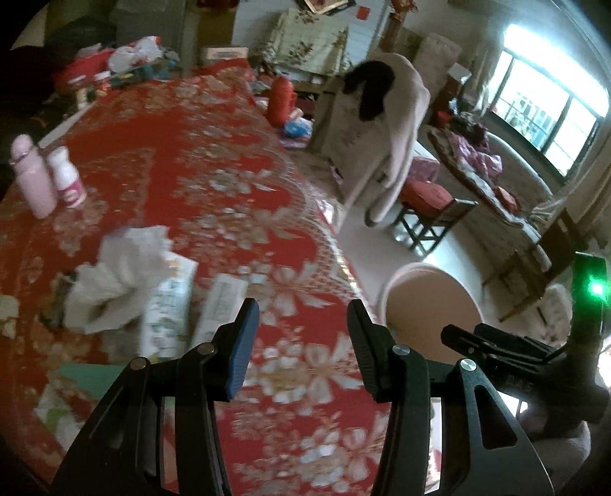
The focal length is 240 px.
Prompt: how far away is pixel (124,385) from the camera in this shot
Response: 5.2 centimeters

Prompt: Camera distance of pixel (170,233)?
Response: 28.2 centimeters

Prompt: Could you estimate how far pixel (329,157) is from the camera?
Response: 102.5 centimeters

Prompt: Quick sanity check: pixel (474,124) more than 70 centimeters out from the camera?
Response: yes

